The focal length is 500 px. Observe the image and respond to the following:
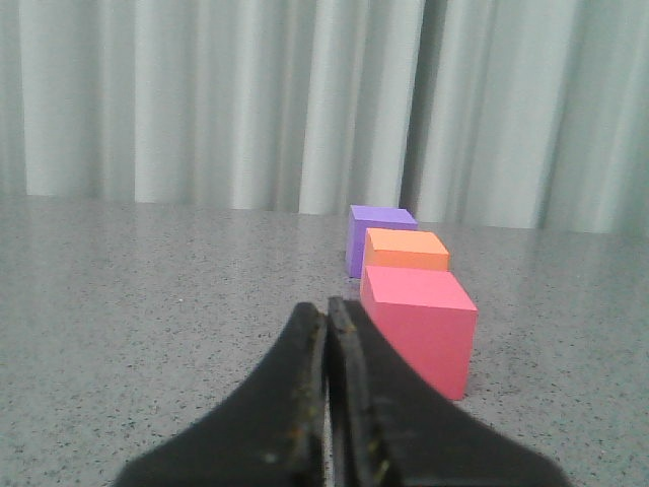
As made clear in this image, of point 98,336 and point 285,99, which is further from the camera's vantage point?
point 285,99

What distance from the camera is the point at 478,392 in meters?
0.32

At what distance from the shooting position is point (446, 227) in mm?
715

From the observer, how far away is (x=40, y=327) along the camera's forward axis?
35.0 centimetres

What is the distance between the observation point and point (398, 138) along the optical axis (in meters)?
0.70

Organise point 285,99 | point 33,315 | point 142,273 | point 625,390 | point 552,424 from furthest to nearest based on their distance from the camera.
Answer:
1. point 285,99
2. point 142,273
3. point 33,315
4. point 625,390
5. point 552,424

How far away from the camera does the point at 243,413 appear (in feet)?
0.23

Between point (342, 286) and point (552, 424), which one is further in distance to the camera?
point (342, 286)

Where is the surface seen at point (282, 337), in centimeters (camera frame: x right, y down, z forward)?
(-0.9, 2.4, 10.1)

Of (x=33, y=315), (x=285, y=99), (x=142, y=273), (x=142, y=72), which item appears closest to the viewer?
(x=33, y=315)

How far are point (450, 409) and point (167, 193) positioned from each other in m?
0.70

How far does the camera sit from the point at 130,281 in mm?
438

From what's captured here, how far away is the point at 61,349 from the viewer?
1.066ft

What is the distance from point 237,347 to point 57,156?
49.7cm

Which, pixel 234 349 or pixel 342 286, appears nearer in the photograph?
pixel 234 349

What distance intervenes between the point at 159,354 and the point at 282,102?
46.4 centimetres

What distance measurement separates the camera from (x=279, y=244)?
0.57 metres

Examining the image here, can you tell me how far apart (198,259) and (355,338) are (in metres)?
0.43

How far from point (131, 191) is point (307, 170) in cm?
25.9

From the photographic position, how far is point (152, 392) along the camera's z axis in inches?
11.36

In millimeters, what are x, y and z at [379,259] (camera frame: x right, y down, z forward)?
(42, 30, 385)

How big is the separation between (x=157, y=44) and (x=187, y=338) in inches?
18.11

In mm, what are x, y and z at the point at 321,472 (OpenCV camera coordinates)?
(-1, 39, 78)
